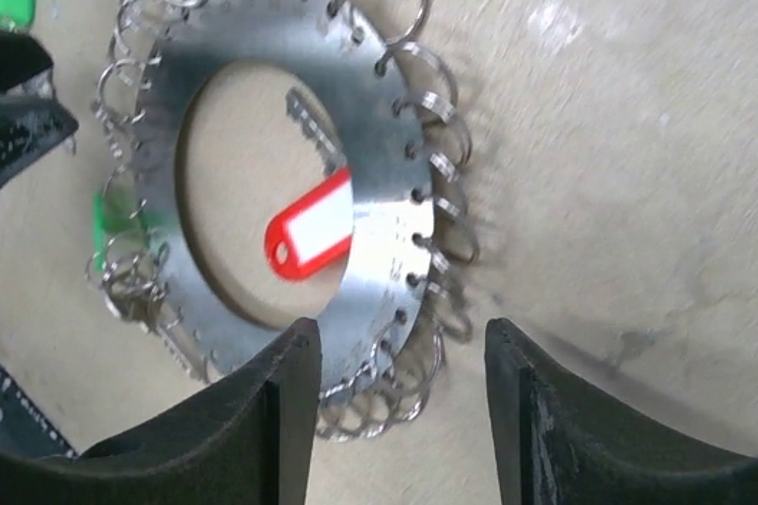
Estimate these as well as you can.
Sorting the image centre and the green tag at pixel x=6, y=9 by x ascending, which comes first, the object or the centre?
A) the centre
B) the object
B
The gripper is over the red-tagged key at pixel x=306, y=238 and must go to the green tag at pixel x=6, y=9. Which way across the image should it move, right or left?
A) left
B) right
A
